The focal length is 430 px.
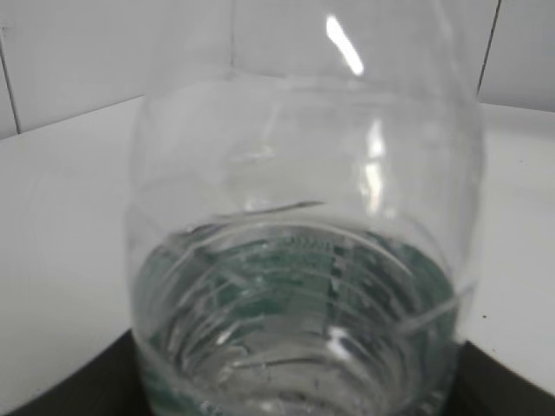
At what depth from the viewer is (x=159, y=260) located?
0.782ft

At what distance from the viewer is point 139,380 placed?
0.078 meters

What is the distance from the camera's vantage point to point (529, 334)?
0.671 feet

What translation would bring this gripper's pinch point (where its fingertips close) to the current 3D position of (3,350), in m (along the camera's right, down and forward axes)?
(-0.118, 0.031, 0.061)

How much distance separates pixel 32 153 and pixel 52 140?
3.2 cm

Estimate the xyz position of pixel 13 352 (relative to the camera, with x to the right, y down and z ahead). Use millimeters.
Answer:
(-111, 67, 181)

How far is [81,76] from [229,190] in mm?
255

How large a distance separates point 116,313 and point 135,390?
140 millimetres

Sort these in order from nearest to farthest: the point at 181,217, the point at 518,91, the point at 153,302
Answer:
the point at 153,302
the point at 181,217
the point at 518,91

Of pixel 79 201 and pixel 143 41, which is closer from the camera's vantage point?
pixel 79 201

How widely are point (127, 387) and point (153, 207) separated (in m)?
0.231

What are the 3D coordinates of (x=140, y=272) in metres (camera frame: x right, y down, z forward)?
(-0.074, 0.043, 0.231)

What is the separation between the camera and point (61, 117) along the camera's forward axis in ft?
1.489

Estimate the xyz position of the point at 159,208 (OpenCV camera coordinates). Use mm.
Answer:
(-81, 10, 295)

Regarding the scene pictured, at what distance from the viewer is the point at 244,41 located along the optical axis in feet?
1.743

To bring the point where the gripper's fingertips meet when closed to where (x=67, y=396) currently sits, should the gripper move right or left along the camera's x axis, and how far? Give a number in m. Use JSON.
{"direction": "left", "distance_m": 0.038}

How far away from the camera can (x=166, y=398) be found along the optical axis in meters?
0.095

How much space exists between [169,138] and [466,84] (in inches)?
17.94

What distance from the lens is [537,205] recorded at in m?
0.326

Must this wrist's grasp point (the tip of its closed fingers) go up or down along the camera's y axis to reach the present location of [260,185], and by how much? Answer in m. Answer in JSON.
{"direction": "up", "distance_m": 0.042}

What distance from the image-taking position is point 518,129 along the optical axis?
1.633 ft

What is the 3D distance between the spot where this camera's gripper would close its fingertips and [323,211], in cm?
19.5

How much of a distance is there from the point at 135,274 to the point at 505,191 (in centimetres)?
28.7

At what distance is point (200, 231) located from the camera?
0.265 meters

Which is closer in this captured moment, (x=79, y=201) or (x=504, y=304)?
(x=504, y=304)

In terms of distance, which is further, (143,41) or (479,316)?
(143,41)

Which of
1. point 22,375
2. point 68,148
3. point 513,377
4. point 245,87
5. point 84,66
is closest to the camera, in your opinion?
point 513,377
